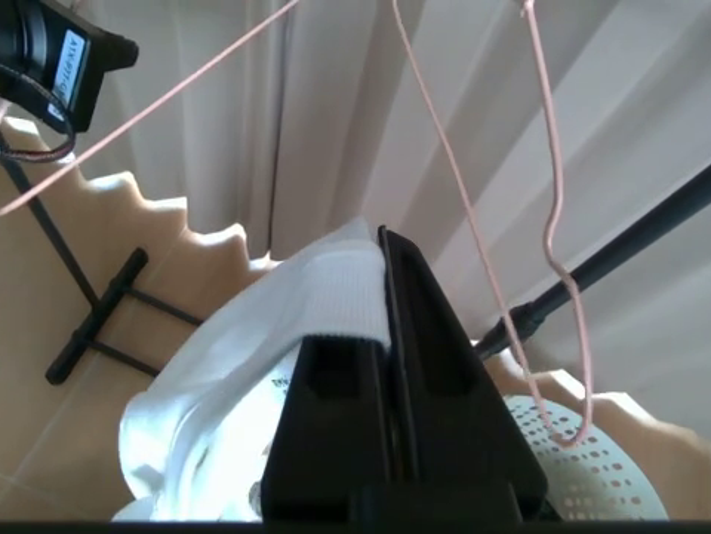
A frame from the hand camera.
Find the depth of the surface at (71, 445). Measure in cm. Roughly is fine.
103
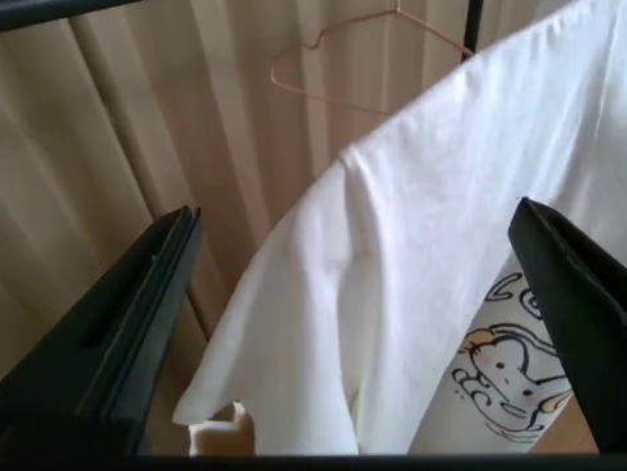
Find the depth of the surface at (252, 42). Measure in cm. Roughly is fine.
75
